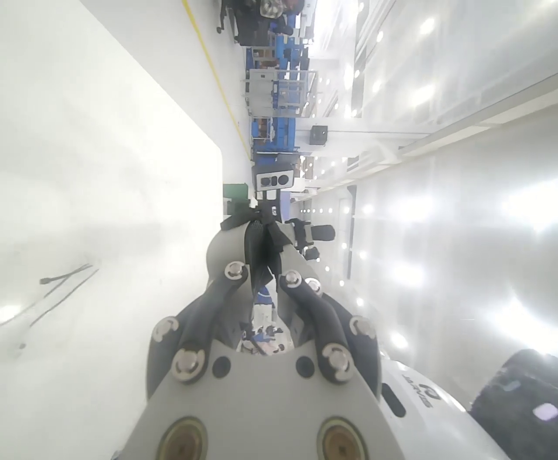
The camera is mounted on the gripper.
* **point [51, 334] vs point [183, 174] farther:** point [183, 174]
* **farther of point [281, 62] and point [154, 268]:** point [281, 62]
* **3D dist point [388, 148] to point [183, 174]:** 5.76 m
* **distance from camera to point [388, 148]:** 4.88 m
